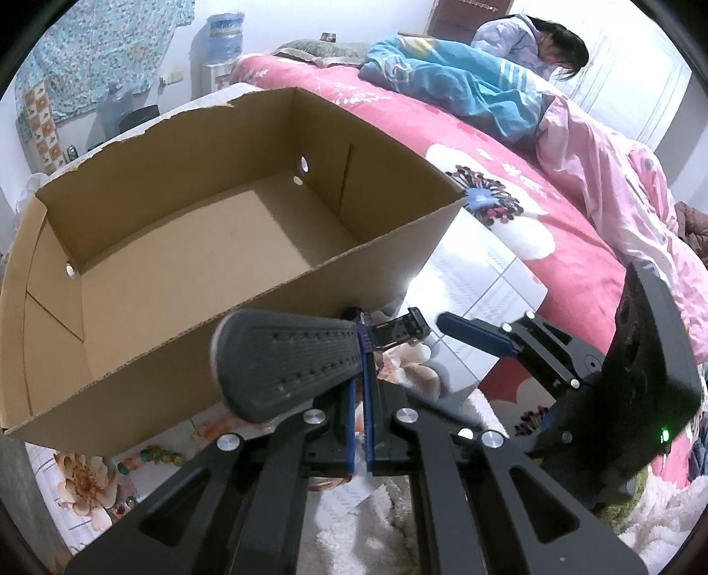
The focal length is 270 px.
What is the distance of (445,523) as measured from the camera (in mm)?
38

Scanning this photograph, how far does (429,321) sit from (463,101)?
21.86 inches

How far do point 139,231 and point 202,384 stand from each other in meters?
0.219

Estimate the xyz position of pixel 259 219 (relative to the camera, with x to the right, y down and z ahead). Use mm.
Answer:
(-97, -80, 255)

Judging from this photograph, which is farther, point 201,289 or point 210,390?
point 201,289

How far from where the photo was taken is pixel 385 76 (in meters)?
0.512

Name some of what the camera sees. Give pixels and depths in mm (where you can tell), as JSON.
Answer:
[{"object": "strap", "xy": [288, 358]}, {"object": "cardboard box", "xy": [186, 248], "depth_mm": 222}]

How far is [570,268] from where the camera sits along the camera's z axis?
10.79 inches

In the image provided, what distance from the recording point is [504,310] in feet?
0.776

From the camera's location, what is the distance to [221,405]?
0.165m

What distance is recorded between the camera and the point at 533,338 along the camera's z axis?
14.8 cm

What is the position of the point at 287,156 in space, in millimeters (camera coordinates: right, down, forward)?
(-79, -168, 285)

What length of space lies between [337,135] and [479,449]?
0.243m

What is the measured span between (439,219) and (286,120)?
0.217 m

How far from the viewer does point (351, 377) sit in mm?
90

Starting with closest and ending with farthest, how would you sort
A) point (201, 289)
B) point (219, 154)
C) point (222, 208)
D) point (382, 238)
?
point (382, 238)
point (201, 289)
point (219, 154)
point (222, 208)

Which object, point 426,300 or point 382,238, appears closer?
point 382,238

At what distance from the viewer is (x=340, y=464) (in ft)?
0.215
